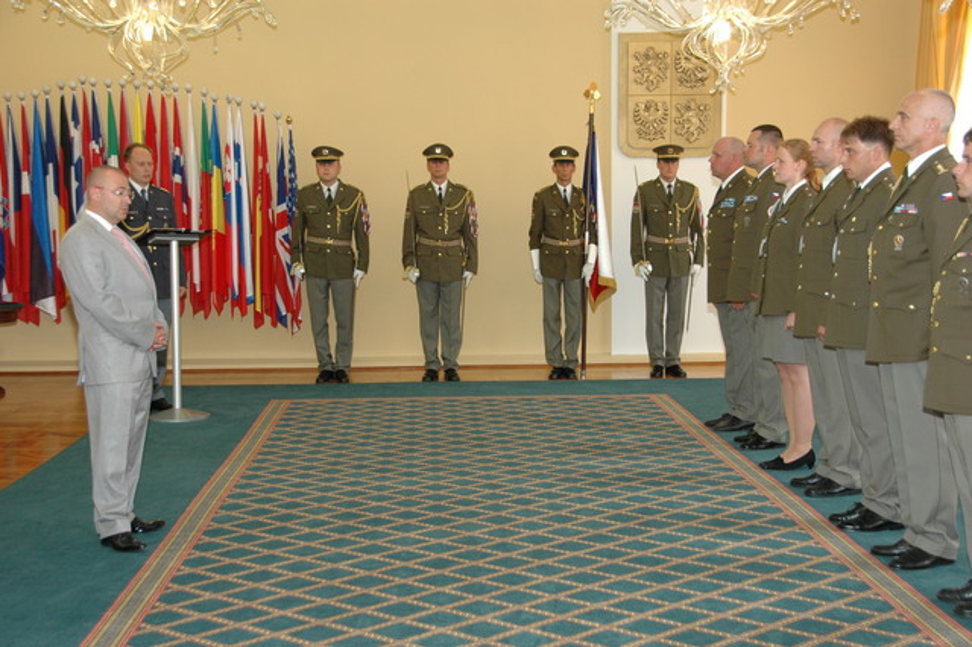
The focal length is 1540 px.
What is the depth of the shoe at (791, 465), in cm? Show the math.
Edges: (759, 466), (815, 457)
Actual size parallel to the image plane ≈ 30.2 cm
Size in pixels = sqrt((815 - 759)^2 + (466 - 457)^2) = 57 px
Depth = focal length * actual size / size in pixels = 1540 * 30.2 / 57 = 815.9 cm
